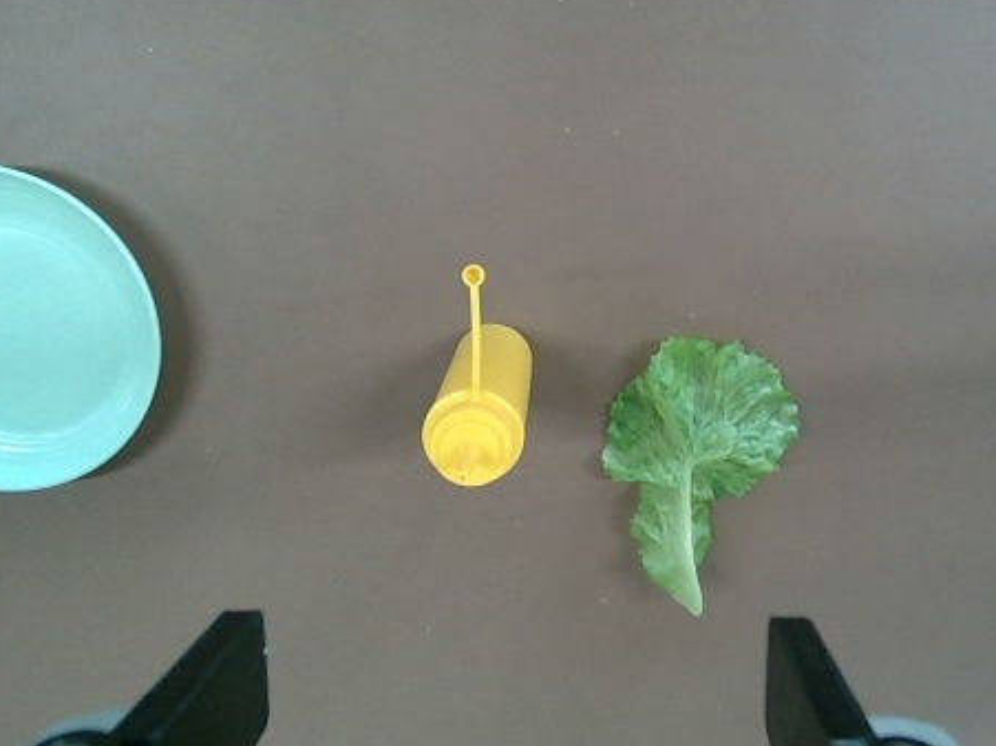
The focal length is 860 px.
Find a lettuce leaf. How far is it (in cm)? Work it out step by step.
Pixel: (701, 427)
Edge pixels: (638, 541), (743, 349)
Size in pixels = sqrt((743 - 638)^2 + (541 - 349)^2) = 219 px
Physical size ≈ 13.9 cm
Distance from the camera = focal length * physical size / size in pixels = 860 * 13.9 / 219 = 54.6 cm
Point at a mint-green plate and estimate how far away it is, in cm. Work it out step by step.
Pixel: (14, 323)
Edge pixels: (15, 171), (15, 488)
Size in pixels = 488 - 171 = 317 px
Physical size ≈ 19.5 cm
Distance from the camera = focal length * physical size / size in pixels = 860 * 19.5 / 317 = 52.9 cm
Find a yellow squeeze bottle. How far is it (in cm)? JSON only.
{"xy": [475, 422], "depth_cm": 38.7}
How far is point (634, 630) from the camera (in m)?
0.582
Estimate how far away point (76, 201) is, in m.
0.484
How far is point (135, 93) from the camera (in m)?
0.494
